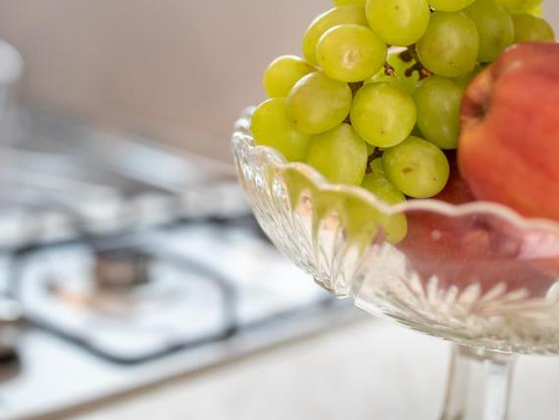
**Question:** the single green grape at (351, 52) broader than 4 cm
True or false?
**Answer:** False

